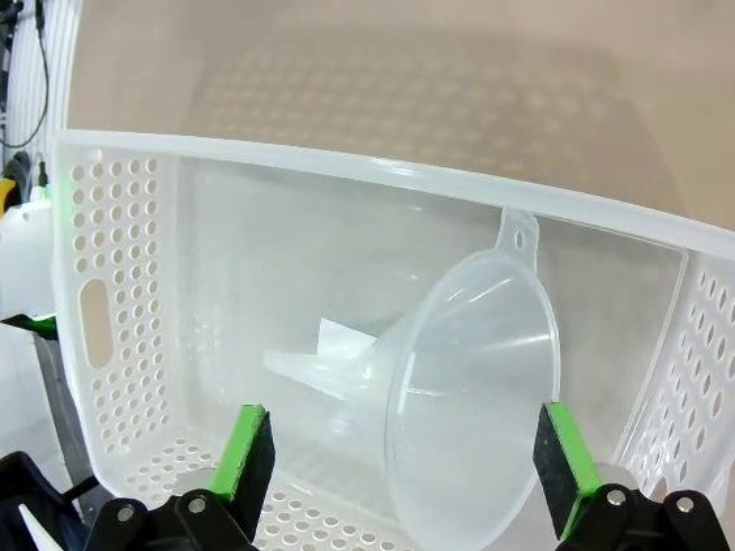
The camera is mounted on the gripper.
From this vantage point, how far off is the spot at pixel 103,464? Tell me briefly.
The spot at pixel 103,464 sits about 24.7cm away.

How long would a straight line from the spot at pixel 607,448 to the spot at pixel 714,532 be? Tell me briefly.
Around 12.4cm, point to point.

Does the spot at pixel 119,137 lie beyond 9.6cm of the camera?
yes

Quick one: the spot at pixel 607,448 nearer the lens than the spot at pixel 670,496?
no

